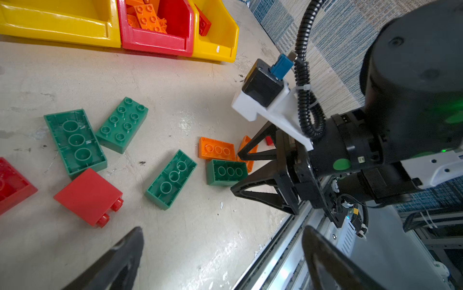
Which way, right or left, would the green brick @ column 79, row 149 travel in the picture if someone kicked it straight at the green lego @ column 166, row 186?
(A) left
(B) right
Answer: B
Which side of centre would the green brick @ column 79, row 149 appear on in a copy of this photo wrongly mirrored left-to-right twice, left or right?
(A) left
(B) right
Answer: A
If the image were rotated by 180 degrees, would the green lego @ column 166, row 186 lie to the right or left of the red lego @ column 89, row 196?
(A) right
(B) left
Answer: B
